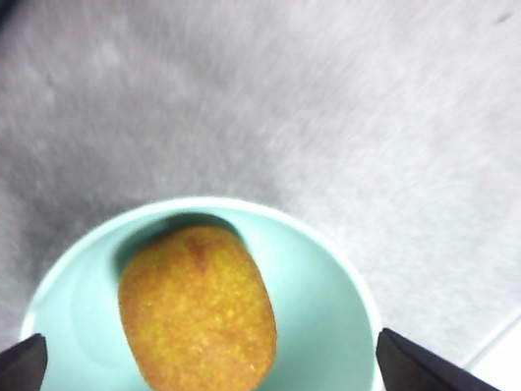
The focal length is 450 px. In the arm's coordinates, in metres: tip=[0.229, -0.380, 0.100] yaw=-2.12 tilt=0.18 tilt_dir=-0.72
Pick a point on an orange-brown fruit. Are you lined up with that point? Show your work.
Orange-brown fruit: pixel (197, 308)
Going straight down, the gripper lands at: (214, 303)
Offset right in the image ≈ -0.006 m
Offset up in the image ≈ -0.001 m
Image right, in the arm's axes = (cos(yaw), sin(yaw)) = (cos(-2.12), sin(-2.12)) = (-0.522, -0.853)
Image up, in the arm's axes = (-sin(yaw), cos(yaw)) = (0.853, -0.522)
Move = offset right × image right + offset up × image up = -0.006 × (-0.522, -0.853) + (-0.001) × (0.853, -0.522) = (0.002, 0.006) m
Target = tip + move = (0.229, -0.380) + (0.002, 0.006) = (0.231, -0.374) m
Distance to move = √(0.002² + 0.006²) = 0.006 m
Lined up (within 0.02 m)? 0.006 < 0.02, so yes
